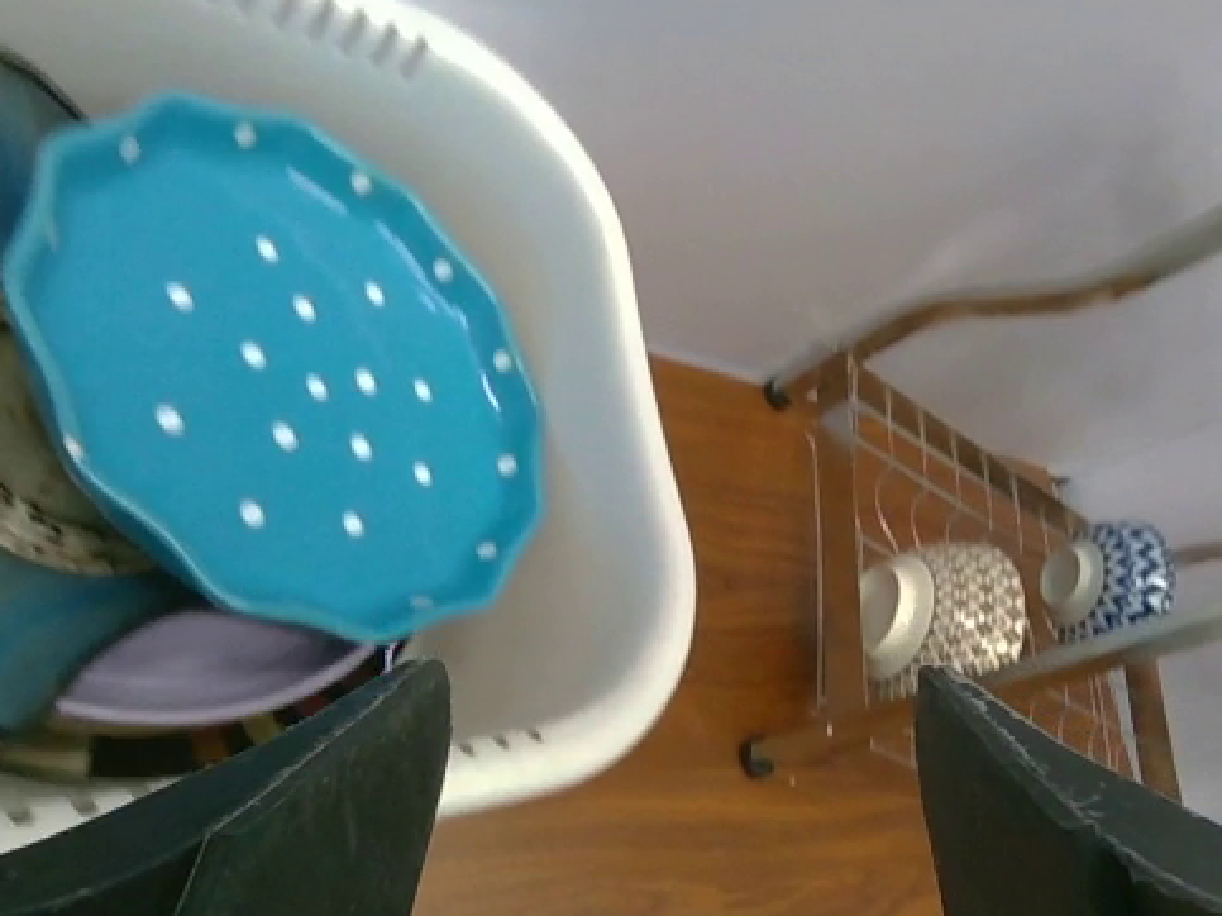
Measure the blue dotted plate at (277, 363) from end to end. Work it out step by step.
Physical size ≈ 18.8 cm
Edge pixels: (174, 97), (379, 639)
Size in pixels = √((379 − 174)² + (639 − 97)²) = 579 px
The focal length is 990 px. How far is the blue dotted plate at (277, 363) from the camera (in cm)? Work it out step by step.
Depth = focal length × physical size / size in pixels = 990 × 18.8 / 579 = 32.1 cm
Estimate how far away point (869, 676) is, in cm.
54.1
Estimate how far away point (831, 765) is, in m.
0.604
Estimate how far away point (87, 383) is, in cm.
27.2
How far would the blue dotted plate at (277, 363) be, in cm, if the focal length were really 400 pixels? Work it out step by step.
Depth = focal length × physical size / size in pixels = 400 × 18.8 / 579 = 13.0 cm
